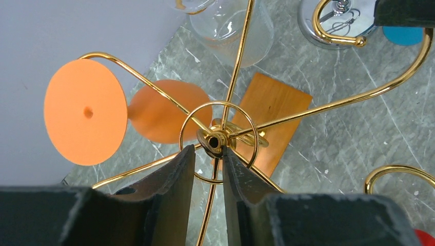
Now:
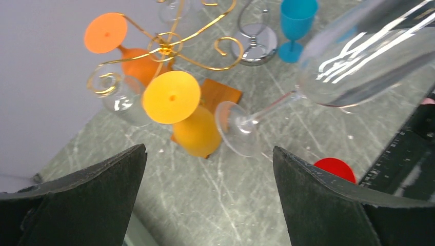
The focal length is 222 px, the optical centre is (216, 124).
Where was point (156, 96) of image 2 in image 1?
out of view
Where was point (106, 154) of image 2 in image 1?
[134, 167]
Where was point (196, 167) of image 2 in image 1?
hidden
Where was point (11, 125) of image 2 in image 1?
[14, 151]
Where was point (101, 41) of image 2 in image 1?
[82, 128]
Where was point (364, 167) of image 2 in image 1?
out of view
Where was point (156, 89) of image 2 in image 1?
out of view
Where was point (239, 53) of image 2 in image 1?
[312, 26]
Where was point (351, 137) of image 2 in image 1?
out of view
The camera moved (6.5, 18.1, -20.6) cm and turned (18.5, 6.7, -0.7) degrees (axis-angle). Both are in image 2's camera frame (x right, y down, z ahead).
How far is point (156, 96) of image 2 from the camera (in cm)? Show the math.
Same point in image 1: out of view, so can't triangulate
Estimated depth ~ 29.0 cm
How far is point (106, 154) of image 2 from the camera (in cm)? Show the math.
Same point in image 1: (134, 167)
Lens distortion: small
Corrected for the turn = (134, 167) rotated by (-18.5, -6.7, 0.7) degrees = (88, 253)
Disparity in y = 253 - 154 = 99 px
Pixels from centre = 253 - 124 = 129 px
Depth = (focal length * move down - pixels from centre * move ahead) / disparity = (222 * 18.1 - 129 * (-20.6)) / 99 = (4018.2 - (-2657.4)) / 99 = 6675.6 / 99 = 67.4 cm
